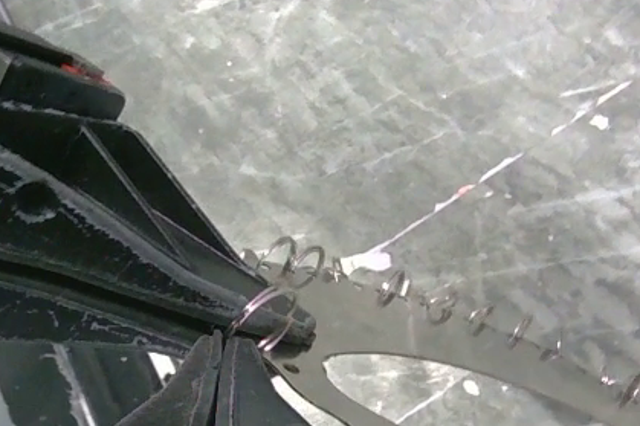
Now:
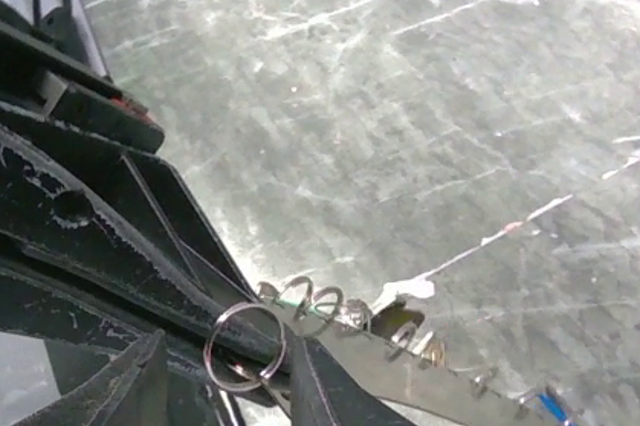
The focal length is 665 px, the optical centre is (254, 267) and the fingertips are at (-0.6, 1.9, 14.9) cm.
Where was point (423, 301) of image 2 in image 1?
[380, 274]
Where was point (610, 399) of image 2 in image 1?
[575, 357]
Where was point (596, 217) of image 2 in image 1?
[548, 174]
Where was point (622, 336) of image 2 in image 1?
[583, 293]
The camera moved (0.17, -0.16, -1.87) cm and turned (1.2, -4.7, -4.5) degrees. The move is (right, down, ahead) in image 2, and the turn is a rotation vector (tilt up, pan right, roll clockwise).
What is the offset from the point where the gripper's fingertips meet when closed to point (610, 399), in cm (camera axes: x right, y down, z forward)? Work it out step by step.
Same point in image 1: (575, 357)
Lens distortion: small
With the camera's turn undone = (575, 357) rotated by (-1.2, 4.7, 4.5) degrees = (637, 404)
Disparity in x = 637 - 610 = 27 px
Pixels from centre = 637 - 254 = 383 px
Depth = (focal length · move right - pixels from centre · move ahead) / disparity = (665 · 0.17 - 383 · (-1.87)) / 27 = (113.05 - (-716.21)) / 27 = 829.26 / 27 = 30.7 cm
Right of the camera ≈ 16.6 cm
Down from the camera ≈ 6.2 cm
From the fingertips = (right, down, depth) - fingertips = (16.6, 6.2, 30.7) - (-0.6, 1.9, 14.9) = (17.2, 4.3, 15.8) cm
Between the fingers? no
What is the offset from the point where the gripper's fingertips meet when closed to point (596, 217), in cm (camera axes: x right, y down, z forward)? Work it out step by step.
Same point in image 1: (548, 174)
Lens distortion: small
With the camera's turn undone = (548, 174) rotated by (-1.2, 4.7, 4.5) degrees = (621, 211)
Disparity in x = 621 - 596 = 25 px
Pixels from centre = 621 - 254 = 367 px
Depth = (focal length · move right - pixels from centre · move ahead) / disparity = (665 · 0.17 - 367 · (-1.87)) / 25 = (113.05 - (-686.29)) / 25 = 799.34 / 25 = 32.0 cm
Right of the camera = (x - centre x) · depth / focal length = (596 - 254) · 32.0 / 665 = 16.5 cm
Down from the camera = (y - centre y) · depth / focal length = (217 - 267) · 32.0 / 665 = -2.4 cm
From the fingertips = (right, down, depth) - fingertips = (16.5, -2.4, 32.0) - (-0.6, 1.9, 14.9) = (17.1, -4.3, 17.1) cm
Between the fingers? no
